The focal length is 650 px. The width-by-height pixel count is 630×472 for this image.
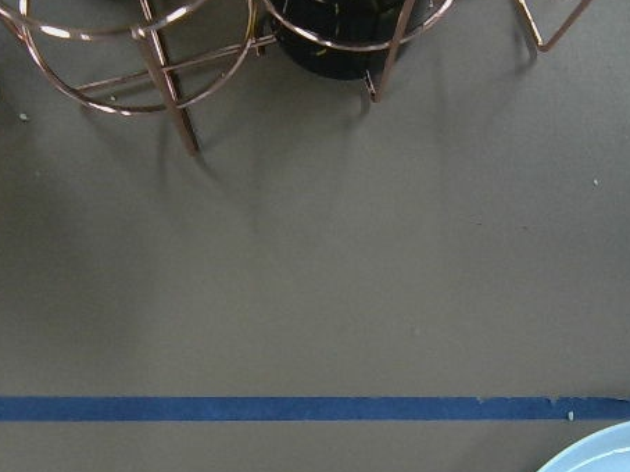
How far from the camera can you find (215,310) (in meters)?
0.282

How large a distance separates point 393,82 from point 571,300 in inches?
5.15

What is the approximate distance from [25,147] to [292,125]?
4.67 inches

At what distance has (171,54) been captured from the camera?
30.2cm

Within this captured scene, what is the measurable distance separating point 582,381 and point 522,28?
6.75 inches

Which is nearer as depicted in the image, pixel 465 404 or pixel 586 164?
pixel 465 404

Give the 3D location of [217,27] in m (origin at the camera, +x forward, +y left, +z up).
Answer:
(0.306, 0.046, 0.099)

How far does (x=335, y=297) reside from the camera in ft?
0.938

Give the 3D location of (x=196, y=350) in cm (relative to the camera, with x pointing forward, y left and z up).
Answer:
(27.8, 5.1, -4.9)

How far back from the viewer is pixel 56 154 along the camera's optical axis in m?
0.291

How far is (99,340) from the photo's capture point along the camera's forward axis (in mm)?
277

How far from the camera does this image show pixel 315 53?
28.0cm

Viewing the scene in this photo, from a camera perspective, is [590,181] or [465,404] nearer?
[465,404]

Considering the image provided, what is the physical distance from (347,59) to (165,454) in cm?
18.4

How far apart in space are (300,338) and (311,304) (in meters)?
0.015

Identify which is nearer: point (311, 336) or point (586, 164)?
point (311, 336)

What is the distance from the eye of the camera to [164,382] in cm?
27.5

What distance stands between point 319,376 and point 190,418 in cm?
5.7

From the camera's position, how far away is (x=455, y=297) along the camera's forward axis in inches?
11.38

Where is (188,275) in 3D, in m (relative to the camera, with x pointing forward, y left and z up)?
(0.284, 0.055, -0.017)

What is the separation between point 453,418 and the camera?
27.9cm
